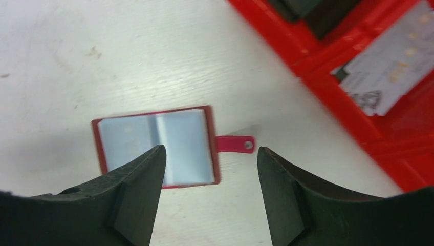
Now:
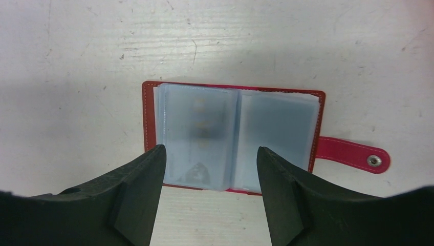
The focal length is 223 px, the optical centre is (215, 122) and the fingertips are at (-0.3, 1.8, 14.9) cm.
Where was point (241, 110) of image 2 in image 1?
[157, 127]
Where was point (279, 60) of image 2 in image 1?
[177, 91]
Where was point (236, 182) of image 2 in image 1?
[167, 180]
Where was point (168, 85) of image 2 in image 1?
[106, 120]
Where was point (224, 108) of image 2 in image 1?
[146, 128]
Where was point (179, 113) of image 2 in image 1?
[117, 137]
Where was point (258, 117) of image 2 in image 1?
[169, 130]
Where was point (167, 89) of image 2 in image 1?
[106, 123]
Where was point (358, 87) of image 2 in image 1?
[232, 99]
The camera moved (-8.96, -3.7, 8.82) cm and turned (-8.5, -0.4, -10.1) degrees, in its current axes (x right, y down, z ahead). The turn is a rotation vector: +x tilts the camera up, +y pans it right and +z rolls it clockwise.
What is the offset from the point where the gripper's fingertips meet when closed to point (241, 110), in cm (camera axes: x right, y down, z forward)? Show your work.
Match in image 1: (157, 127)
Lens distortion: small
With the camera's turn undone = (157, 127) rotated by (8.5, 0.4, 10.1) degrees = (161, 84)
Shift in x = 161 − 241 = -80 px
Pixels from centre = 161 − 215 = -54 px
Depth = (focal length × move right − pixels from centre × move ahead) ÷ shift = (223 × (-8.96) − (-54) × 8.82) ÷ (-80) = (-1998.08 − (-476.28)) ÷ (-80) = -1521.8 ÷ (-80) = 19.0 cm
Right of the camera = (x − centre x) × depth ÷ focal length = (241 − 215) × 19.0 ÷ 223 = 2.2 cm
Down from the camera = (y − centre y) × depth ÷ focal length = (110 − 122) × 19.0 ÷ 223 = -1.0 cm
Offset = (right, down, depth) − fingertips = (2.2, -1.0, 19.0) − (-0.3, 1.8, 14.9) = (2.5, -2.8, 4.1) cm
Would closing now pinch that exact spot? no
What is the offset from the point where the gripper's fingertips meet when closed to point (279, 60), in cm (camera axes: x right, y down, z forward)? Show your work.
Match in image 1: (177, 91)
Lens distortion: small
With the camera's turn undone = (177, 91) rotated by (8.5, 0.4, 10.1) degrees = (187, 50)
Shift in x = 187 − 279 = -92 px
Pixels from centre = 187 − 215 = -28 px
Depth = (focal length × move right − pixels from centre × move ahead) ÷ shift = (223 × (-8.96) − (-28) × 8.82) ÷ (-92) = (-1998.08 − (-246.96)) ÷ (-92) = -1751.12 ÷ (-92) = 19.0 cm
Right of the camera = (x − centre x) × depth ÷ focal length = (279 − 215) × 19.0 ÷ 223 = 5.5 cm
Down from the camera = (y − centre y) × depth ÷ focal length = (60 − 122) × 19.0 ÷ 223 = -5.3 cm
Offset = (right, down, depth) − fingertips = (5.5, -5.3, 19.0) − (-0.3, 1.8, 14.9) = (5.8, -7.1, 4.1) cm
Would closing now pinch that exact spot? no
